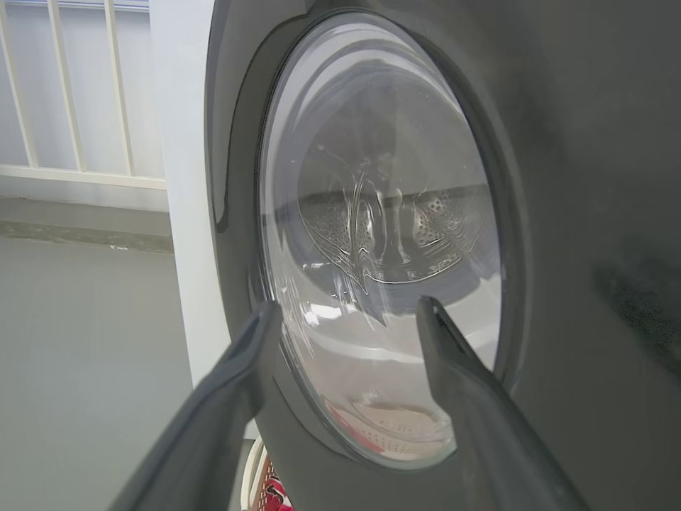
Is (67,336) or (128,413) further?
(67,336)

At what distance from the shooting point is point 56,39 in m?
0.98

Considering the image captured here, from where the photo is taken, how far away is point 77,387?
2.250 ft

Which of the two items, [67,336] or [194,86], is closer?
[194,86]

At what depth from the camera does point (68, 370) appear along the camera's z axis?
724 mm

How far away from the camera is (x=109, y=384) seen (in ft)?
2.29

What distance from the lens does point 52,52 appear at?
1.01 metres

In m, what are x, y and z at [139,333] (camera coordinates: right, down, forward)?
(-0.460, 0.179, 0.837)

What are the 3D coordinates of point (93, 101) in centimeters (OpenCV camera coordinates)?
(-74.0, -46.4, 107.0)

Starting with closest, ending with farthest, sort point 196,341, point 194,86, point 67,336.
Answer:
1. point 194,86
2. point 196,341
3. point 67,336

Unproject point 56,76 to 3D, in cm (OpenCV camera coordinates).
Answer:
(-83.6, -52.7, 103.9)

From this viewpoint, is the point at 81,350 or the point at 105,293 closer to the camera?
the point at 81,350

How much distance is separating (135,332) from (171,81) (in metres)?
0.66

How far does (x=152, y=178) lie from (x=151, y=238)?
19.4cm

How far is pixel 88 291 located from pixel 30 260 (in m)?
0.30

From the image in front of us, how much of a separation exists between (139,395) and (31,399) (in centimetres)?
18.7

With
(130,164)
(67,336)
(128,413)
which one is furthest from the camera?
(130,164)

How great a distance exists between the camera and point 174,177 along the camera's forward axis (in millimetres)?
414

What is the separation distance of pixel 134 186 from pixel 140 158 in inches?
3.80

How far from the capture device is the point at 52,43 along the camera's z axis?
1.00 metres

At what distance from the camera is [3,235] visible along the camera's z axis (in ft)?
3.98

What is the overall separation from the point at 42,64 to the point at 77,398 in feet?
3.21

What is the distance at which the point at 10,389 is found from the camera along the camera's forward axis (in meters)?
0.67
